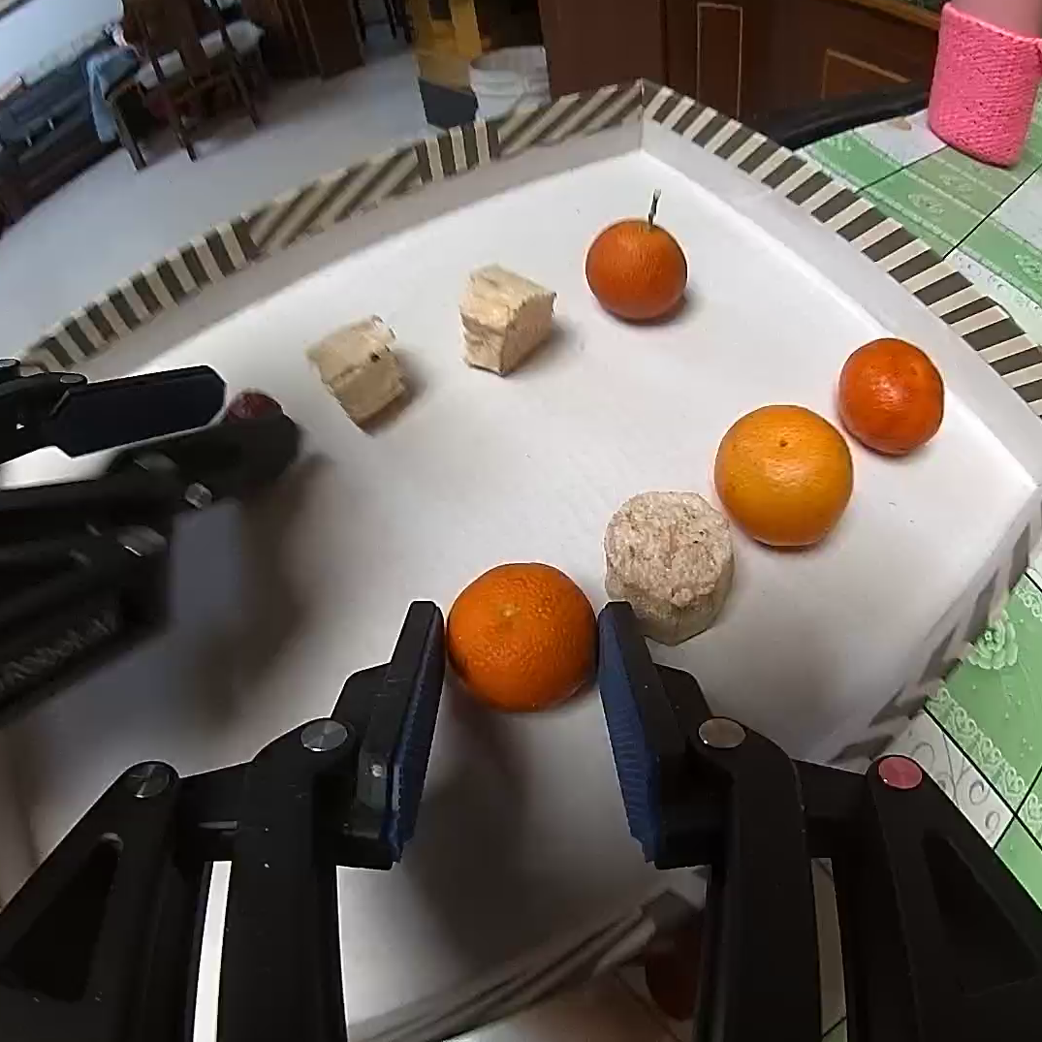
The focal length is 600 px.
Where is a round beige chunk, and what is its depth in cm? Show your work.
Position in the image: (669, 545)
Opposite edges: (668, 492), (668, 644)
Span in the image = 644 - 492 = 152 px
True span ≈ 3.3 cm
Distance from the camera = focal length * true span / span in the image = 600 * 3.3 / 152 = 13.0 cm
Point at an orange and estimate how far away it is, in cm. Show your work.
Position in the image: (518, 628)
Opposite edges: (521, 563), (521, 710)
Span in the image = 710 - 563 = 147 px
True span ≈ 2.9 cm
Distance from the camera = focal length * true span / span in the image = 600 * 2.9 / 147 = 11.8 cm
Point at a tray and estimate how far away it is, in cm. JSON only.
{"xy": [831, 641], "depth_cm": 12.3}
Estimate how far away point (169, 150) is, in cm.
258.4
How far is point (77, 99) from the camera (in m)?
2.688
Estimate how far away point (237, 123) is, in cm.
258.2
